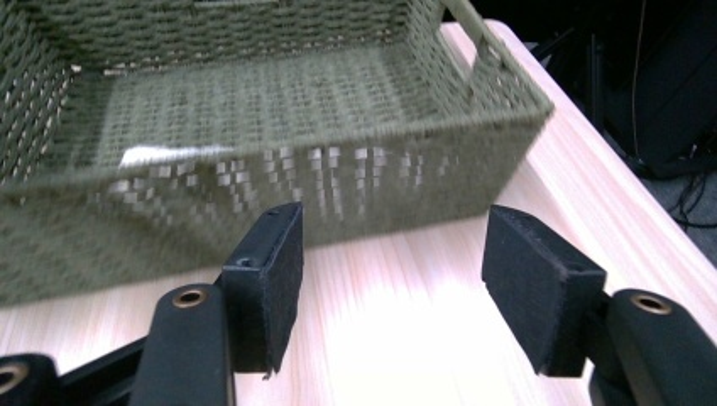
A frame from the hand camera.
From the basket at [279, 178], how far is point [572, 95], in meters? No need to be exact. Return JSON.
=> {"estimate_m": 1.52}
Depth order question: does point [465, 208] come after the basket at [279, 178] going away from the camera? Return JSON.
=> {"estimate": true}
From this vantage point, how far off is point [381, 200], in meters? No need to be exact. Return JSON.
=> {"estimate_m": 0.26}
Guess how far point [71, 303] is from the lens. (Unit: meters) No need to be exact. Return JSON.
=> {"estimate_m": 0.26}
distance from camera to point [87, 230], in meters? No need to be exact. Return JSON.
=> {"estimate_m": 0.21}
